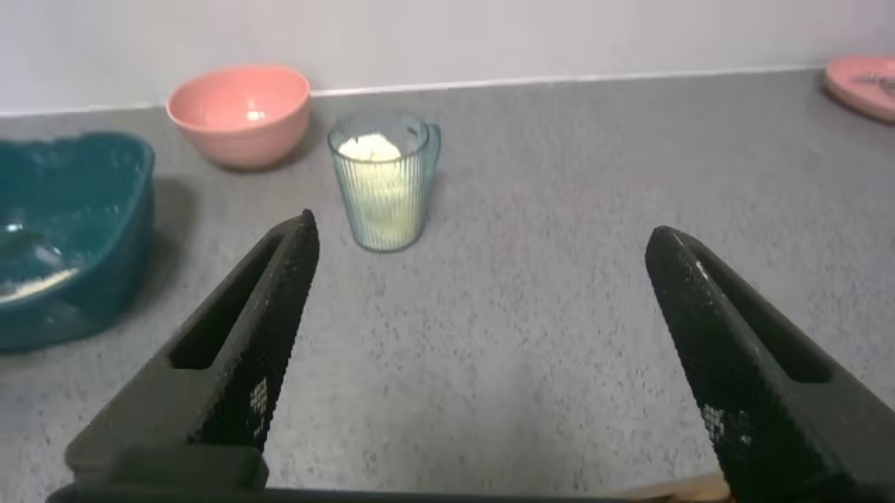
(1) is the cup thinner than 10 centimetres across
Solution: yes
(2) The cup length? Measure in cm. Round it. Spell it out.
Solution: thirteen centimetres
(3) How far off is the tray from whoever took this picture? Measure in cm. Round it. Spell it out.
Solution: forty-three centimetres
